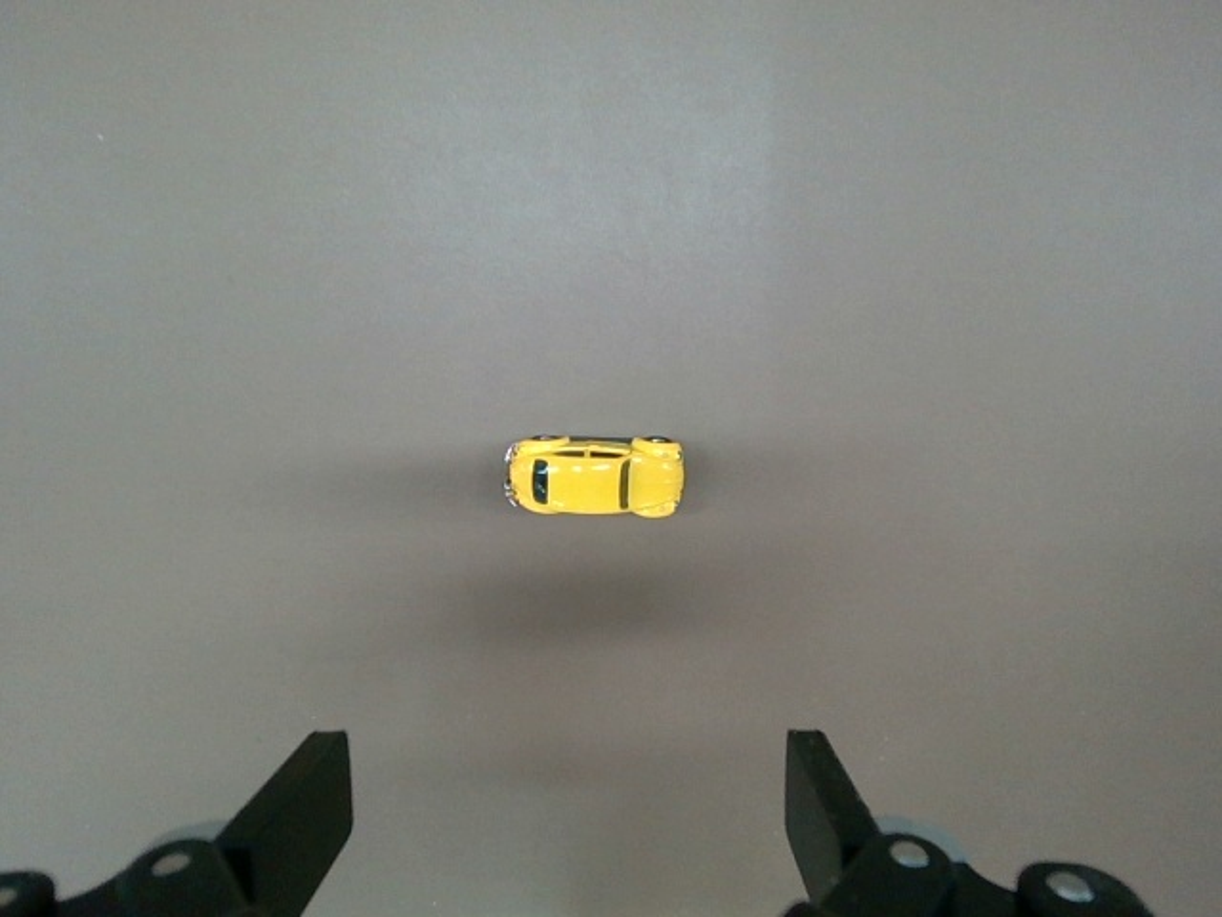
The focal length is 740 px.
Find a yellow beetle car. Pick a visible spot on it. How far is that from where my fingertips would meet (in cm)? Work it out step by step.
Where the fingertips would meet: pixel (570, 746), depth ~ 16.4 cm
Yellow beetle car: pixel (592, 476), depth ~ 43.2 cm
Ahead = object depth - fingertip depth = 43.2 - 16.4 = 26.8 cm
Right of the fingertips ~ -0.4 cm
Down from the fingertips ~ -5.7 cm
Straight-line distance = sqrt(ahead**2 + right**2 + down**2) = sqrt(26.8**2 + (-0.4)**2 + (-5.7)**2) = 27.4 cm
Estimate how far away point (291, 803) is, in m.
0.123
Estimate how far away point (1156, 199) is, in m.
0.447
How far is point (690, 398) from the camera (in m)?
0.461
